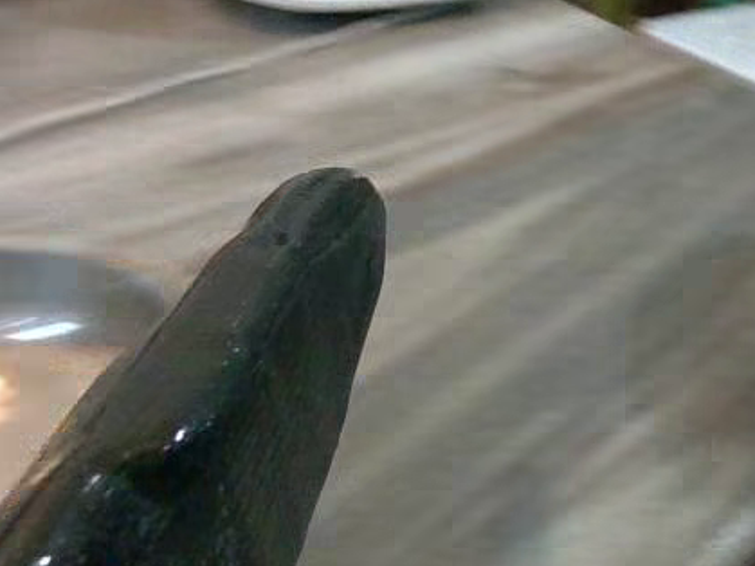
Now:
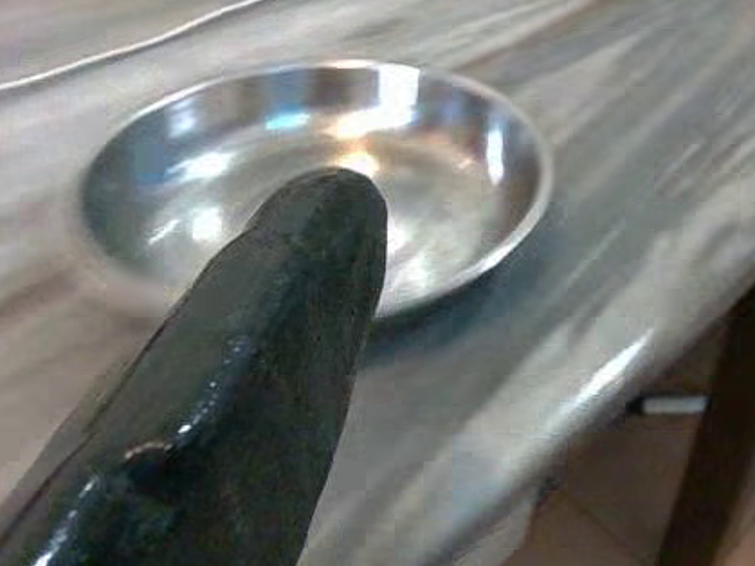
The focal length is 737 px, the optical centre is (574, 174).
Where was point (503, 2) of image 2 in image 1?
[429, 121]
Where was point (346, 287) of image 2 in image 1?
on the gripper
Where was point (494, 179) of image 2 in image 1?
hidden
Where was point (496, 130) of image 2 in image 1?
hidden
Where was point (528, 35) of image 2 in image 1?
[429, 176]
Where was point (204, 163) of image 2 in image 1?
out of view
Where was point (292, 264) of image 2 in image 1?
on the gripper
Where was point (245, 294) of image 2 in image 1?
on the gripper
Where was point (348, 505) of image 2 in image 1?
out of view
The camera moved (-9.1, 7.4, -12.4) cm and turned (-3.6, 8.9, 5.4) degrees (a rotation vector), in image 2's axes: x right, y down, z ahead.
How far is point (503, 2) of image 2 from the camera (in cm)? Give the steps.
In image 1: (429, 121)
Lens distortion: small
Corrected for the turn = (429, 121) rotated by (3.6, -8.9, -5.4) degrees = (297, 91)
Parallax in x = 297 − 503 = -206 px
Pixels from centre = 297 − 574 = -277 px
Depth = (focal length × move right − pixels from centre × move ahead) ÷ parallax = (737 × (-9.1) − (-277) × (-12.4)) ÷ (-206) = (-6706.7 − 3434.8) ÷ (-206) = -10141.5 ÷ (-206) = 49.2 cm
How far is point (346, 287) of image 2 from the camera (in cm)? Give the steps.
In image 1: it moves with the camera, so can't triangulate
Estimated depth ≈ 8.7 cm
